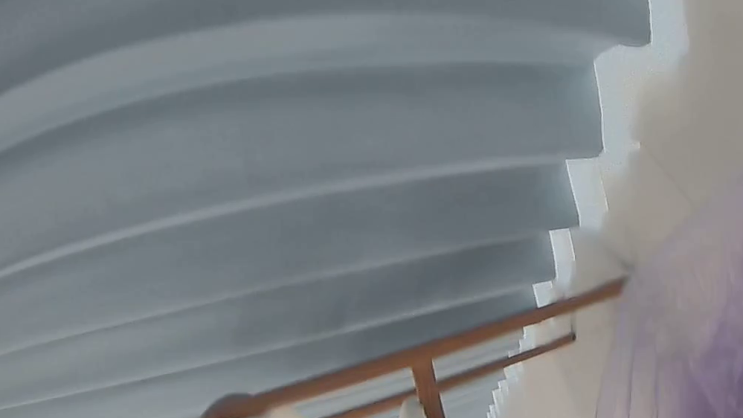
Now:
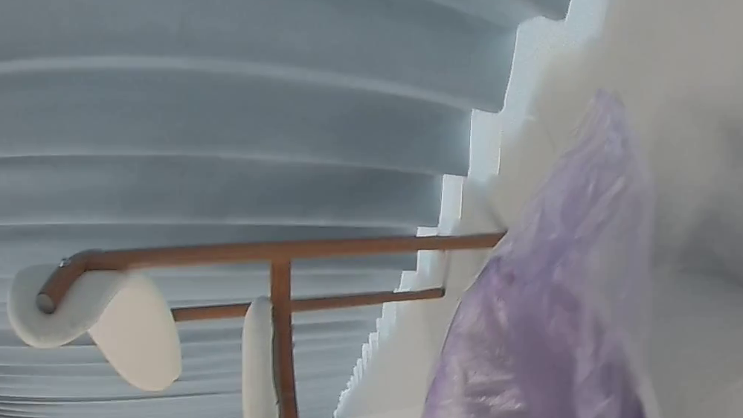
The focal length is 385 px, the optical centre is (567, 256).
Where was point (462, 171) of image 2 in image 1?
[572, 222]
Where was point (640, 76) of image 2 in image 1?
out of view
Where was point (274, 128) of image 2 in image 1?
[373, 232]
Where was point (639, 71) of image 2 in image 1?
out of view
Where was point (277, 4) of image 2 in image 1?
[343, 112]
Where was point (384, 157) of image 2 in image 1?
[490, 230]
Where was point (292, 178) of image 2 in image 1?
[401, 272]
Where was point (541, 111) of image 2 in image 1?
[643, 143]
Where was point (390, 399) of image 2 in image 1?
out of view
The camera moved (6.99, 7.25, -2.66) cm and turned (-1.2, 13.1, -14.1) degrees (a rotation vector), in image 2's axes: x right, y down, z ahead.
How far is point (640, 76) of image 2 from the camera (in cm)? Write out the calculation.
Match in image 1: out of view, so can't triangulate
Estimated depth ≈ 46.8 cm
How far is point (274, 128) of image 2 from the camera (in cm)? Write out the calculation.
Match in image 1: (373, 232)
Lens distortion: too large to triangulate
Estimated depth ≈ 53.3 cm
